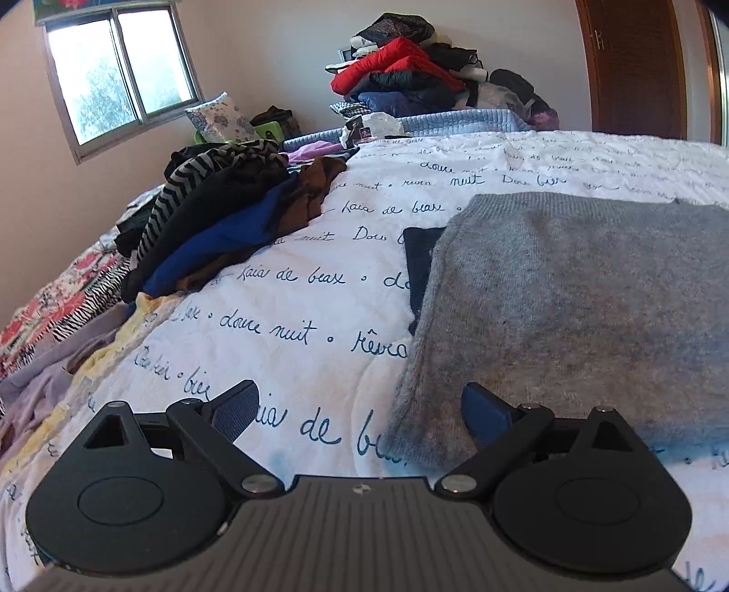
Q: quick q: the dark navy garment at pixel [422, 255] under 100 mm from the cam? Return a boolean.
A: False
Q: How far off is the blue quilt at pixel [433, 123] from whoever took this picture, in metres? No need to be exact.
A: 0.90 m or so.
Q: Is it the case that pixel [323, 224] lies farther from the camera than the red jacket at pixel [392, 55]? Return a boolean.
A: False
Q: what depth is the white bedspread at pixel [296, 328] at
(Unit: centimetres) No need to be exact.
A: The depth is 25 cm.
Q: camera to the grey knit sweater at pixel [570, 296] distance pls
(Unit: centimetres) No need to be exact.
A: About 17 cm from the camera.
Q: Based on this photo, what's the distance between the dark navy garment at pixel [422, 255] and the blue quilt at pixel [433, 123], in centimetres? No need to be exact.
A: Best guess: 83 cm.
